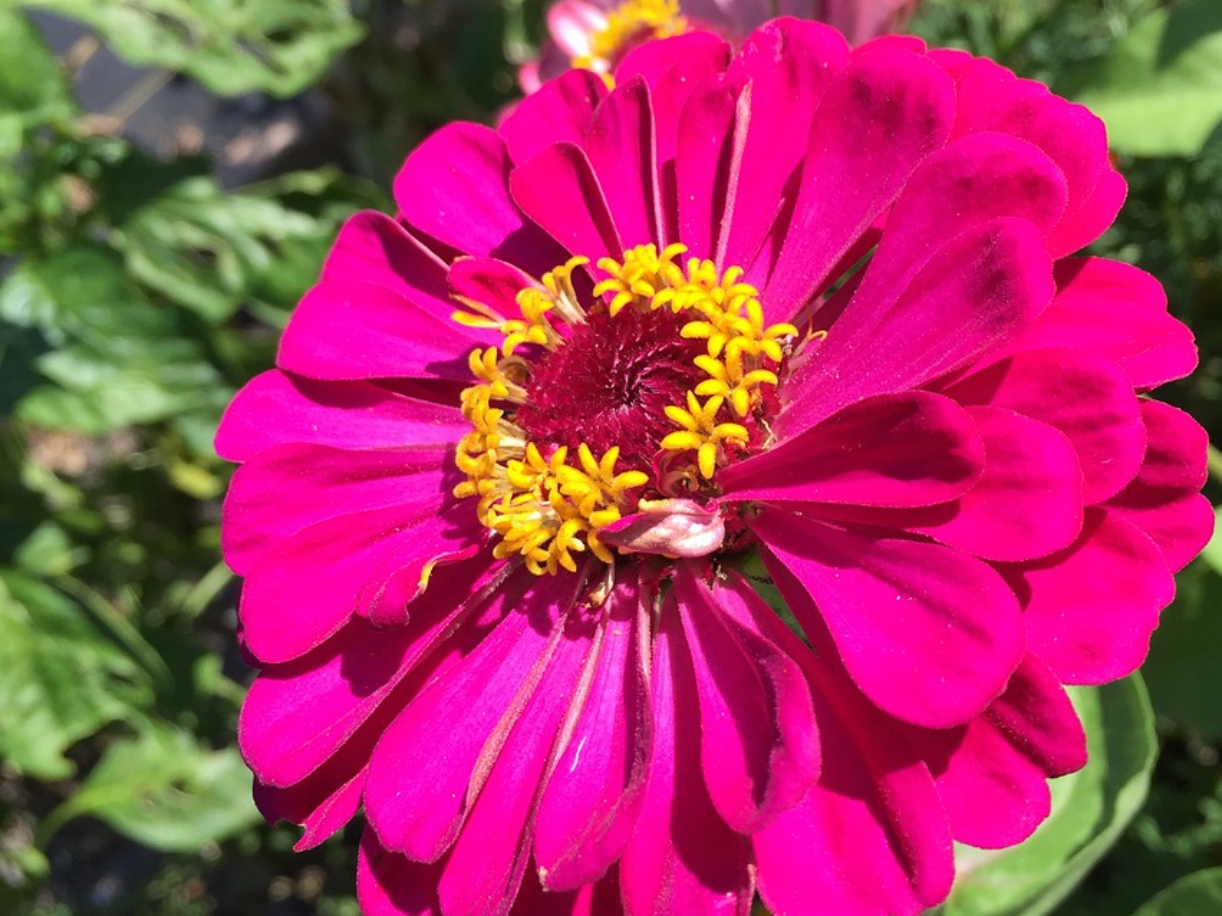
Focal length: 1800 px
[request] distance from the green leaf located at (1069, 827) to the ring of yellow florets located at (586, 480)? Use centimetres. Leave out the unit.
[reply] 6.5
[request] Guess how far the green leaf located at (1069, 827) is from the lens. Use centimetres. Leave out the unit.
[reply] 18.6
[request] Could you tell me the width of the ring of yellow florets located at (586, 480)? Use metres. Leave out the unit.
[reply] 0.033
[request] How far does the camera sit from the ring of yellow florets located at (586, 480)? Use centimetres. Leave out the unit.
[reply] 16.3
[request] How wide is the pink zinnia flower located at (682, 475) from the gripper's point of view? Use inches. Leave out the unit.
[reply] 3.6
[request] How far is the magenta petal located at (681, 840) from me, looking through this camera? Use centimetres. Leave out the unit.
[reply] 14.7
